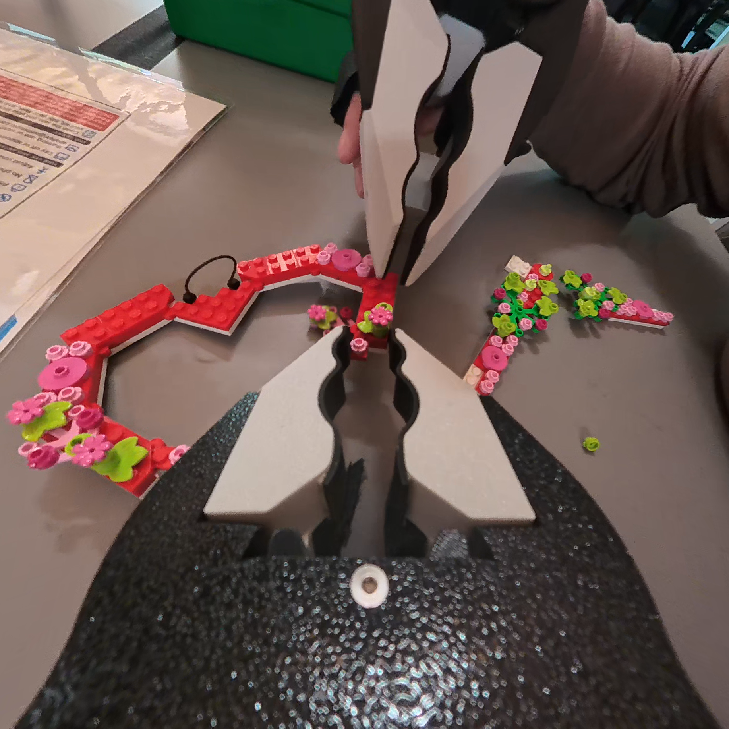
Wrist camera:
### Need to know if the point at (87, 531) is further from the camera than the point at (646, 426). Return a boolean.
false

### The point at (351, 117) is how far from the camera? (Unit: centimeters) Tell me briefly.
Roughly 15.4 centimetres from the viewpoint.

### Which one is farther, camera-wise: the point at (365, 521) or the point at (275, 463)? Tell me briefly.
That's the point at (365, 521).

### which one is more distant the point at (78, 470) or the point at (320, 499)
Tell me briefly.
The farther one is the point at (78, 470).

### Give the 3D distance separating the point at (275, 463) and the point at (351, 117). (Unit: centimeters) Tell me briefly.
They're about 16.3 centimetres apart.

